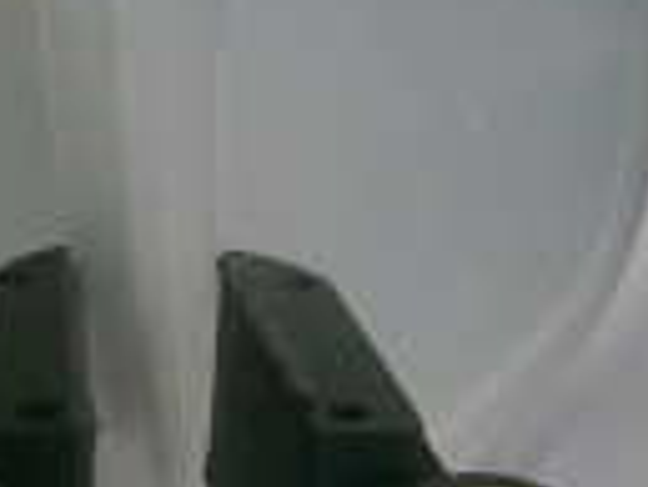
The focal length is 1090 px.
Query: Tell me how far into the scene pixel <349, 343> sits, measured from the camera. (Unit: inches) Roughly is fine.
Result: 4 inches
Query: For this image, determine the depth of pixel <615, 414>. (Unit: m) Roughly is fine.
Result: 0.27 metres
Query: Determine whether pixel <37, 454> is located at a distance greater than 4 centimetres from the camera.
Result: yes
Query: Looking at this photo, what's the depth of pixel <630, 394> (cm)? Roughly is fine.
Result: 27 centimetres
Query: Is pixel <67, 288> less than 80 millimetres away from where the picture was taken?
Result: no
